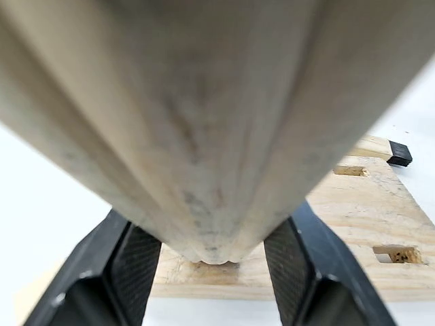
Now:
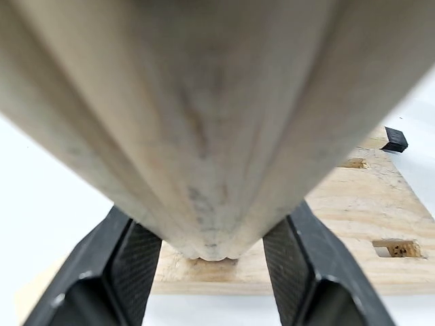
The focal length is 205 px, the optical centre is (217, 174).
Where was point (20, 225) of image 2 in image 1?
[15, 212]
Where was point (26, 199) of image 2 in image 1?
[24, 185]
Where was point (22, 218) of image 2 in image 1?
[18, 204]
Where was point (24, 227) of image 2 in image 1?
[19, 214]
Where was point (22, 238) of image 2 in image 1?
[15, 226]
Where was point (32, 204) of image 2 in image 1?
[29, 190]
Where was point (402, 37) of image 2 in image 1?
out of view
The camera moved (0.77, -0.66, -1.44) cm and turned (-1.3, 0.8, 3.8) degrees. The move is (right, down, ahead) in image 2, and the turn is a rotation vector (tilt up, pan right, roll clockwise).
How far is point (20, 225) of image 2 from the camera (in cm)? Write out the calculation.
Match in image 1: (15, 212)
Lens distortion: small
With the camera's turn undone = (15, 212) rotated by (1.3, -0.8, -3.8) degrees = (13, 221)
Parallax in x = 13 - 20 = -7 px, too small to triangulate
Depth by eye ≈ 18.0 cm
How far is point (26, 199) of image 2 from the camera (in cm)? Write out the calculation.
Match in image 1: (24, 185)
Lens distortion: small
With the camera's turn undone = (24, 185) rotated by (1.3, -0.8, -3.8) degrees = (20, 193)
Parallax in x = 20 - 26 = -6 px, too small to triangulate
Depth by eye ≈ 19.7 cm
